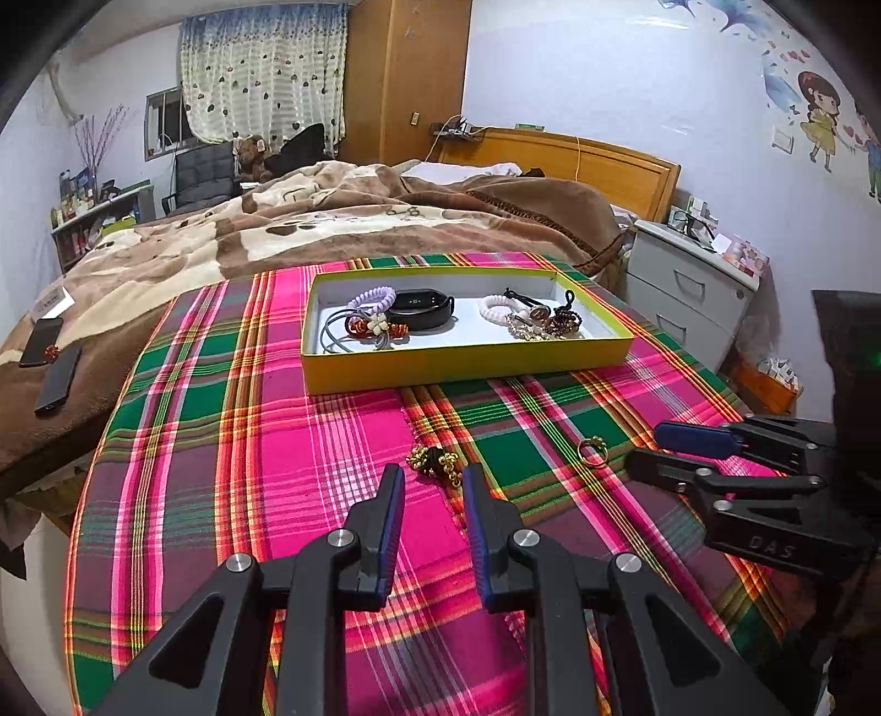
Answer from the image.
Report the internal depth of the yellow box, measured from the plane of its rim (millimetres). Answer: 30
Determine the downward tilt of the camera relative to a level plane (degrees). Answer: 35
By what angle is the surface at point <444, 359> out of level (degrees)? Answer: 89
